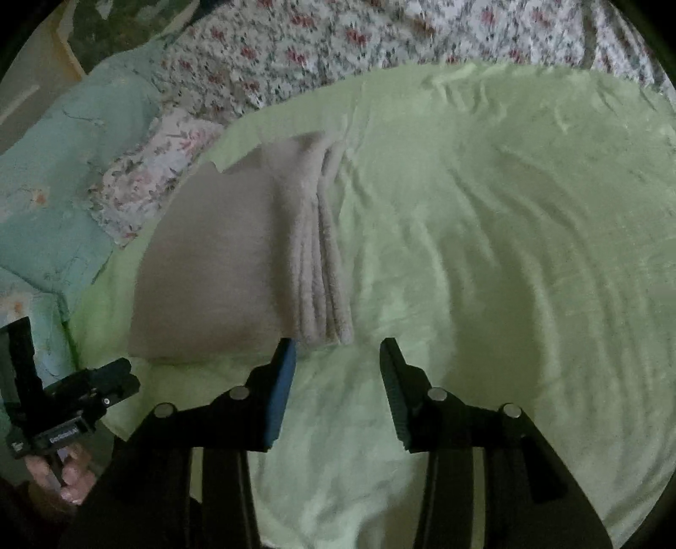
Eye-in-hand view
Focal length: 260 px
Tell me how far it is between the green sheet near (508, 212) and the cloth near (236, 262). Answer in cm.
22 centimeters
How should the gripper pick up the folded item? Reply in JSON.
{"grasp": "pinch the folded layers together at an edge", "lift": "slowly, so it stays folded"}
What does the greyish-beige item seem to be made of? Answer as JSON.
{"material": "soft, fuzzy fabric"}
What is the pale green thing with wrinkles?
It is a sheet spread out flat.
